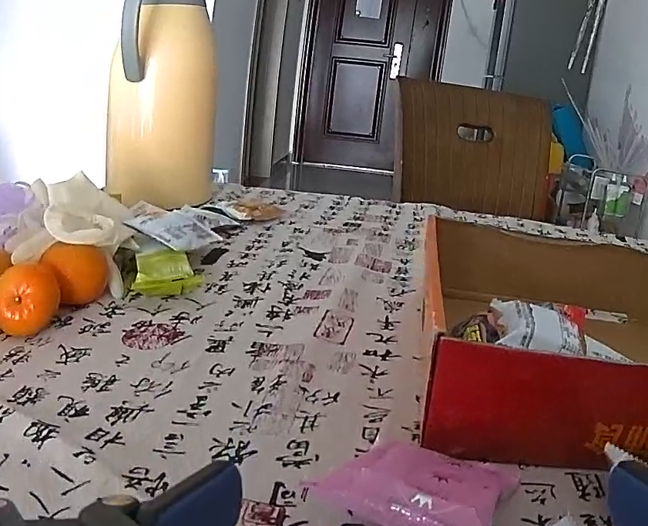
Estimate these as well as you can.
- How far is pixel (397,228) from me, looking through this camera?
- I'd say 679 mm.
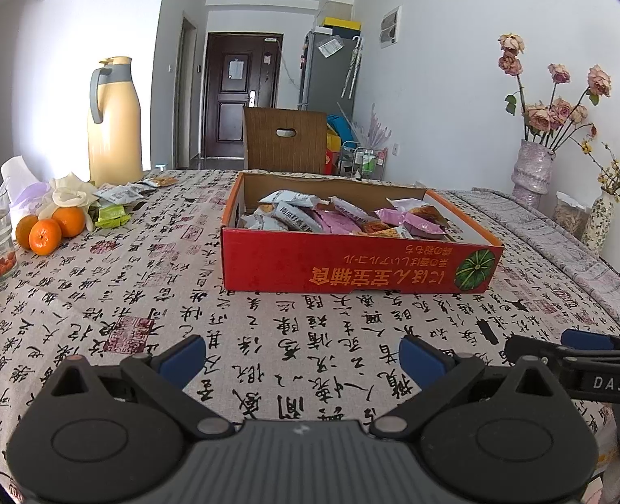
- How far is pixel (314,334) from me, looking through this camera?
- I'd say 258 mm.
